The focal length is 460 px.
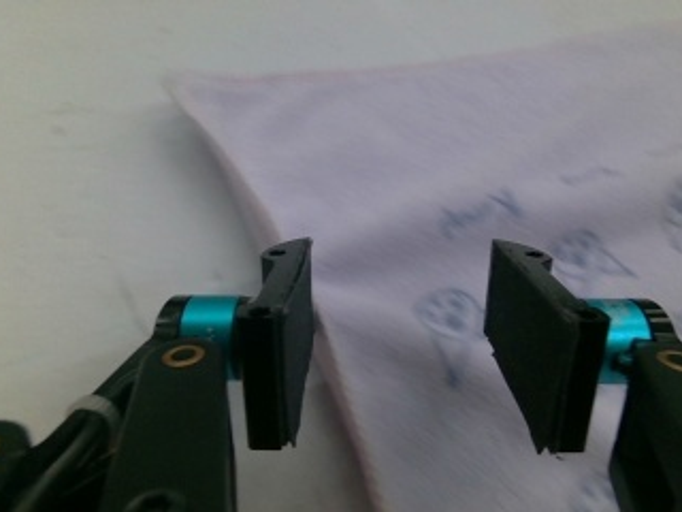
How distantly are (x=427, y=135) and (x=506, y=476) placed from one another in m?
0.12

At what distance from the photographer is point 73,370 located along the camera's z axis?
0.353ft

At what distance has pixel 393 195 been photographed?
0.14 m

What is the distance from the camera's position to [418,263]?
0.12m

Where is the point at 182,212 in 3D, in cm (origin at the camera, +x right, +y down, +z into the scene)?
(-4.6, -1.3, 13.6)

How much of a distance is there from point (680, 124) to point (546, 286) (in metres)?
0.19

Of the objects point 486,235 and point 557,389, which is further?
point 486,235

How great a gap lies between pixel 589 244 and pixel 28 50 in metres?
0.20

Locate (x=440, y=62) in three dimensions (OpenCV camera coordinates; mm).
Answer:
(43, -84, 199)

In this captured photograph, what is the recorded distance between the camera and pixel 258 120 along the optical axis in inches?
5.94

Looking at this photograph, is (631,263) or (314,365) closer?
(314,365)

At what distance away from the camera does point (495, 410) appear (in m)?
0.10

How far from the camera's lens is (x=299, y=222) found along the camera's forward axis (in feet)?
0.40

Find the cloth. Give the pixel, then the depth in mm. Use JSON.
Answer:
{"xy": [563, 182], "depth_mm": 166}

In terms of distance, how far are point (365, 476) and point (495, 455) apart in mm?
30

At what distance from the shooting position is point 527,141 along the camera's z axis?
0.18 m

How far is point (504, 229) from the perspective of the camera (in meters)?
0.14

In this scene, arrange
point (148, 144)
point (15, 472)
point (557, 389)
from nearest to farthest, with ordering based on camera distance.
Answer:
point (15, 472) → point (557, 389) → point (148, 144)
